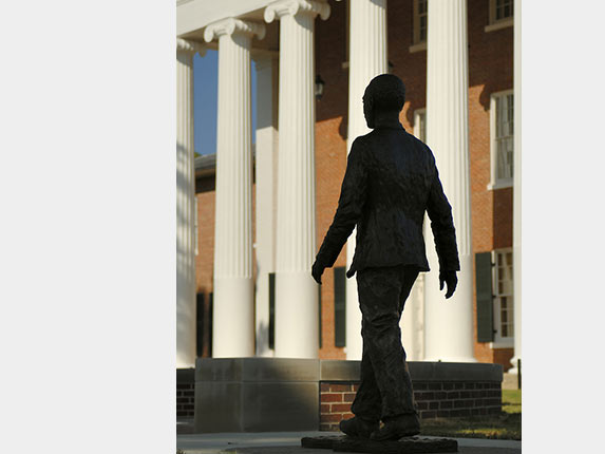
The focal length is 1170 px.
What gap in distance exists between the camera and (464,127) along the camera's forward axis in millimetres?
19471

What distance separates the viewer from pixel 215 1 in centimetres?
2569

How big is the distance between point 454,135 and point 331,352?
1083 cm

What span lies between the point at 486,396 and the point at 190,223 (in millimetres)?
10929

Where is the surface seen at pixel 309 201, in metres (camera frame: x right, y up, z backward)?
(0.14, 0.50, -22.42)

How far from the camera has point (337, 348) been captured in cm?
2885

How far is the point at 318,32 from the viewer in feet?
98.4

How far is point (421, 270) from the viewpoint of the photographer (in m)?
7.45

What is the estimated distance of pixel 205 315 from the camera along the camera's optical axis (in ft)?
114

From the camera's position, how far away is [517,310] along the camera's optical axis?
22338 mm

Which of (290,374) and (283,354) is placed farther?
(283,354)

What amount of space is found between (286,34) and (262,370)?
11.6 metres

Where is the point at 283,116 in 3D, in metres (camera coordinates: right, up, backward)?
(-0.37, 2.14, -22.74)

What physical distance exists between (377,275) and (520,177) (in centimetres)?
1467

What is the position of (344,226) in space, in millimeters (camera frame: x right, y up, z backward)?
(270, 3, -7464)

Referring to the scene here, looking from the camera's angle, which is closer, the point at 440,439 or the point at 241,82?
the point at 440,439

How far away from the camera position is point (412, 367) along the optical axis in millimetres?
14831

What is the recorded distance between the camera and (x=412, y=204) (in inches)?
296

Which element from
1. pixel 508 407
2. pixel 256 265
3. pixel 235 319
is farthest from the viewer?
pixel 256 265

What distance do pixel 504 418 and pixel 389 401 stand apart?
8604 millimetres

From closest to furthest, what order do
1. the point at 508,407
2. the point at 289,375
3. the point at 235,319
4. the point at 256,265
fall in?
the point at 289,375, the point at 508,407, the point at 235,319, the point at 256,265

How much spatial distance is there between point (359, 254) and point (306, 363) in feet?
19.2

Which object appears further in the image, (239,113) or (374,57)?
(239,113)
